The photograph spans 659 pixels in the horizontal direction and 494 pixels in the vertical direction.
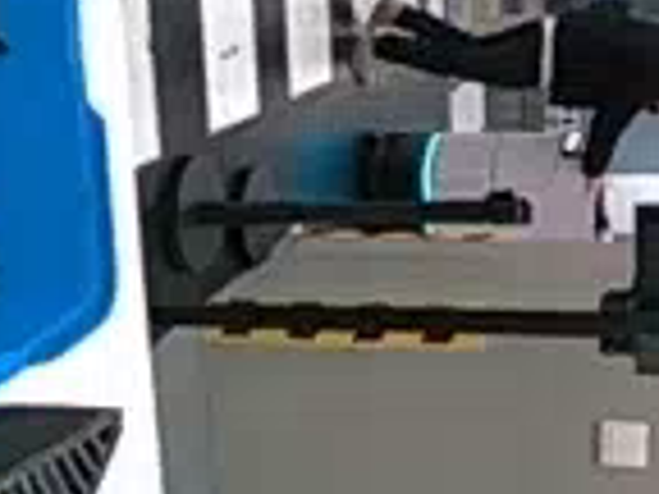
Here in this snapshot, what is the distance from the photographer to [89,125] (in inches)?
22.65

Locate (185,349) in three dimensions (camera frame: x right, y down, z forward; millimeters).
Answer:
(-369, 268, 2739)

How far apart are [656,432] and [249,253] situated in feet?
4.38

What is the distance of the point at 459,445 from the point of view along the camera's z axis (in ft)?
9.03

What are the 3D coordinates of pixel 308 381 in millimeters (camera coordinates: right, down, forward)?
(-46, 370, 2822)

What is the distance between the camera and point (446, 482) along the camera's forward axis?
2.79m

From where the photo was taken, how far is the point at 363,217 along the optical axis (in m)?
2.63

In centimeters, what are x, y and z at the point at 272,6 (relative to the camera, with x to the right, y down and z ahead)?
(-18.2, -80.3, 330.1)

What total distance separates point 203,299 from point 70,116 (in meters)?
2.35

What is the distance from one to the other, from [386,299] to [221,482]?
2.376ft

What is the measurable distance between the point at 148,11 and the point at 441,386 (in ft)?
4.08

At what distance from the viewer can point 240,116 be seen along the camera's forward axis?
308.5 cm

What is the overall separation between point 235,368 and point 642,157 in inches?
347.25

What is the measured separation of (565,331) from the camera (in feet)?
5.90

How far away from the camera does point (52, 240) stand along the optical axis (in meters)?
0.58

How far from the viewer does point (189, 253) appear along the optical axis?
274.5 cm

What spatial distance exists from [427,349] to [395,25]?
82.02 inches

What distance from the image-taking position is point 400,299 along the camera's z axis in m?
2.79
